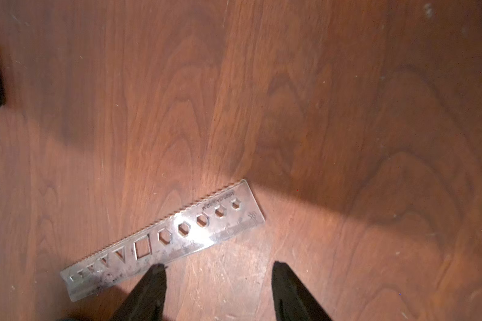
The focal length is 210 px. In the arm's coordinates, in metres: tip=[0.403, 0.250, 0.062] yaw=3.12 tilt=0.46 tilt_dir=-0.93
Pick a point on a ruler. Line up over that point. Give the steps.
Ruler: at (227, 213)
Where the gripper would land: (244, 231)
Offset right in the image ≈ -0.012 m
Offset up in the image ≈ 0.011 m
Image right, in the arm's axes = (cos(yaw), sin(yaw)) = (cos(3.12), sin(3.12)) = (-1.000, 0.022)
Image up, in the arm's axes = (-sin(yaw), cos(yaw)) = (-0.022, -1.000)
Move = offset right × image right + offset up × image up = -0.012 × (-1.000, 0.022) + 0.011 × (-0.022, -1.000) = (0.012, -0.011) m
New position = tip + move = (0.403, 0.250) + (0.012, -0.011) = (0.415, 0.239) m
Length of the move = √(0.012² + (-0.011)²) = 0.016 m
Lined up before the move (within 0.02 m)? 0.016 < 0.02, so yes
